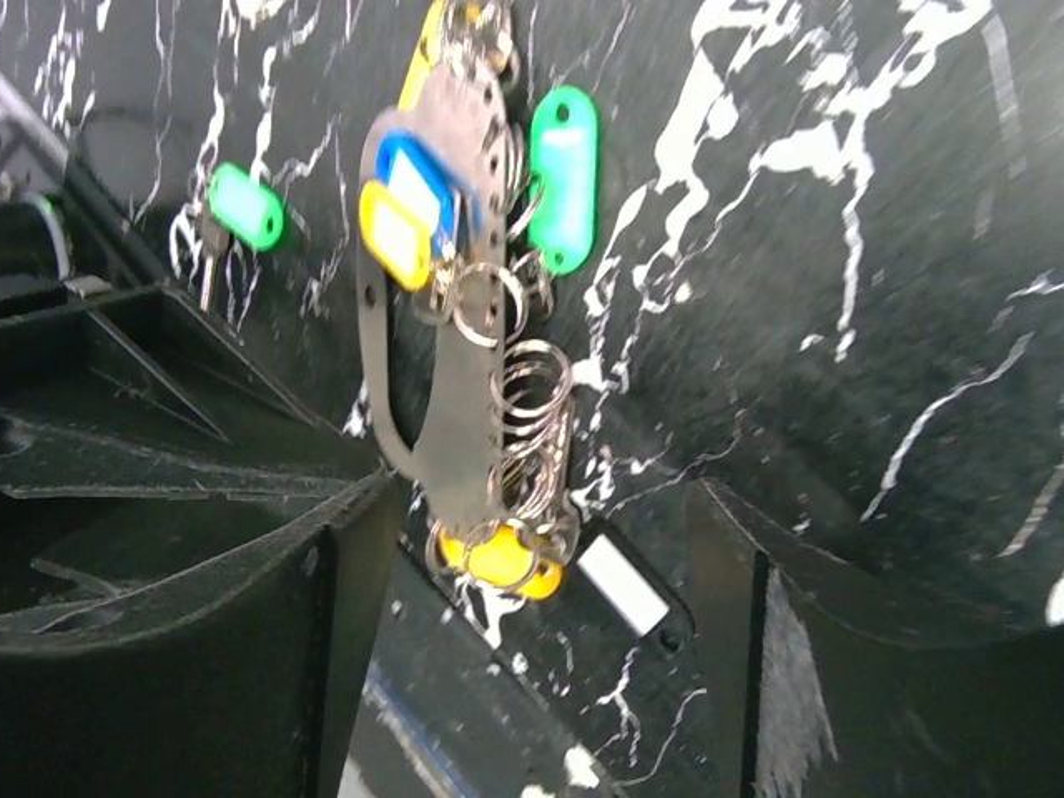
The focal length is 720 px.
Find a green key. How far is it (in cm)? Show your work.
Pixel: (566, 115)
Endpoints: (562, 275), (565, 87)
Span in pixels = √((565 - 562)² + (275 - 87)²) = 188 px
Actual span ≈ 5.0 cm
Distance = focal length × actual span / span in pixels = 720 × 5.0 / 188 = 19.1 cm
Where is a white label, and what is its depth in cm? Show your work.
Pixel: (615, 577)
Endpoints: (589, 547), (655, 623)
Span in pixels = √((655 - 589)² + (623 - 547)²) = 101 px
Actual span ≈ 3.0 cm
Distance = focal length × actual span / span in pixels = 720 × 3.0 / 101 = 21.4 cm
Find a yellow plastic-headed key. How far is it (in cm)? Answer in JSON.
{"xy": [394, 233], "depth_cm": 22.3}
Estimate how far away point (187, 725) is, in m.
0.064
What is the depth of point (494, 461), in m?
0.218
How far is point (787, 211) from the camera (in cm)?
16.9
